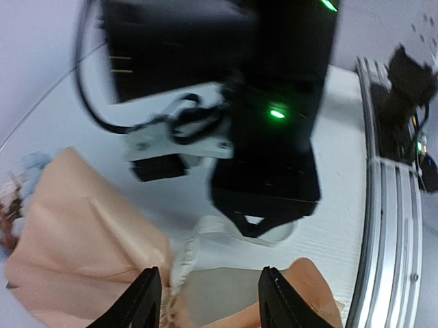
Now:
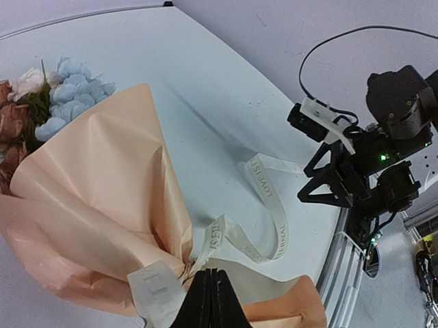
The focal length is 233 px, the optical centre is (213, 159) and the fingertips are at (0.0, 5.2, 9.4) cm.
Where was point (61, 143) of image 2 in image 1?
[26, 235]
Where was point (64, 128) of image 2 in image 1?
[23, 223]
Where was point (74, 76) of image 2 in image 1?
[30, 170]
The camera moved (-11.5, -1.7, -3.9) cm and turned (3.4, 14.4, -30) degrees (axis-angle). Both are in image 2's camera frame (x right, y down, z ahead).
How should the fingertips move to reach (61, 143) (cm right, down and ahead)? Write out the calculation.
In image 1: (26, 235)
Lens distortion: too large to triangulate
Estimated depth: about 15.3 cm
Right of the camera: about -11.7 cm
Down from the camera: about -1.2 cm
From the fingertips = (right, down, depth) - fingertips = (-11.7, -1.2, 15.3) - (0.0, 5.2, 9.4) = (-11.7, -6.4, 5.9) cm
Between the fingers? no
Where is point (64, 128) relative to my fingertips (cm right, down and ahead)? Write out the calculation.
In image 1: (23, 223)
Lens distortion: too large to triangulate
Estimated depth: about 15.6 cm
Right of the camera: about -11.6 cm
Down from the camera: about -2.5 cm
From the fingertips = (right, down, depth) - fingertips = (-11.6, -2.5, 15.6) - (0.0, 5.2, 9.4) = (-11.6, -7.7, 6.2) cm
Between the fingers? no
